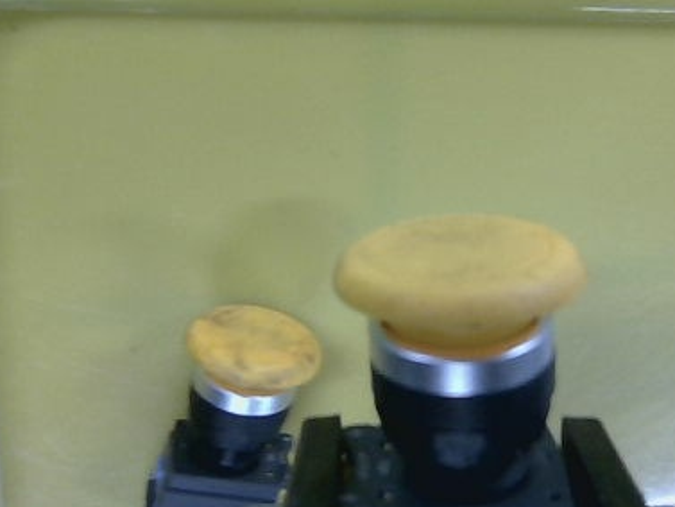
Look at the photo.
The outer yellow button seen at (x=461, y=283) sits 13.5 cm from the camera.
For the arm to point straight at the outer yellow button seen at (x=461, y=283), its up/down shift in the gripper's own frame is 4.2 cm up.
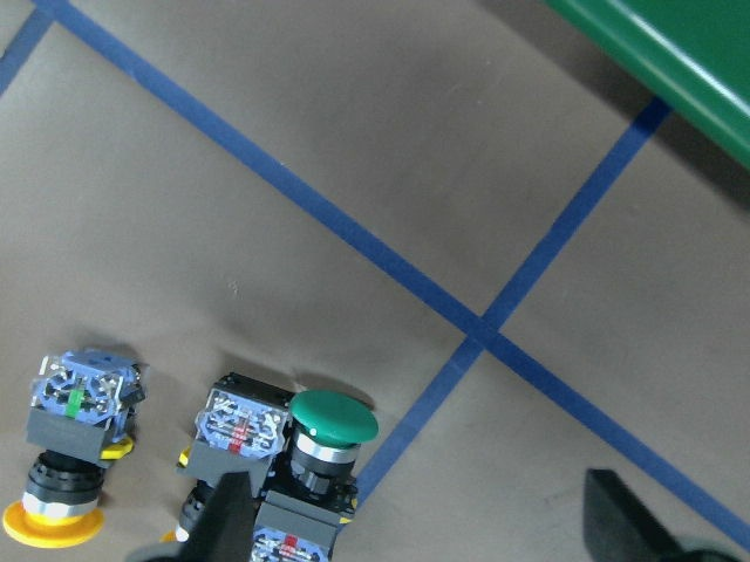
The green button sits 21.3 cm from the camera.
